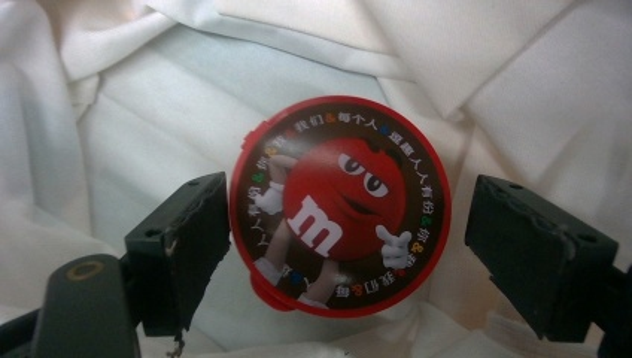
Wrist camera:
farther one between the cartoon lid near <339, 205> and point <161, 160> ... Point <161, 160>
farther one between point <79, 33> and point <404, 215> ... Point <79, 33>
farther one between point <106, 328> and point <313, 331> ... Point <313, 331>
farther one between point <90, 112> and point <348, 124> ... Point <90, 112>
